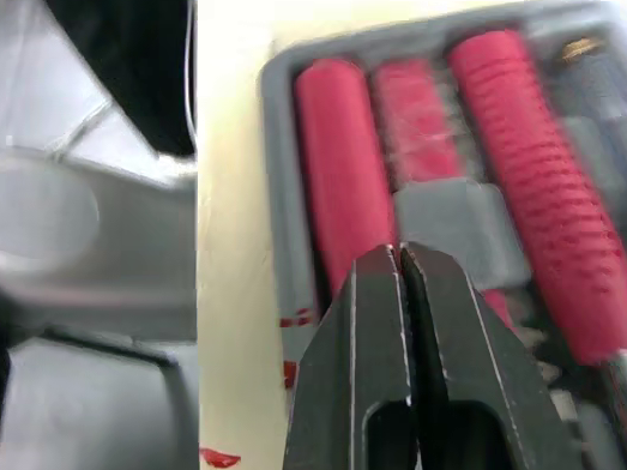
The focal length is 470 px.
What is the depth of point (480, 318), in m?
0.067
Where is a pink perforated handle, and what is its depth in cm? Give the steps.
Pixel: (573, 246)
Endpoints: (512, 213), (589, 183)
Size in pixels = √((589 − 512)² + (213 − 183)²) = 83 px
Physical size ≈ 2.1 cm
Depth = focal length × physical size / size in pixels = 470 × 2.1 / 83 = 11.9 cm
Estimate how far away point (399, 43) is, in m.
0.138
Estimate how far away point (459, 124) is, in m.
0.129
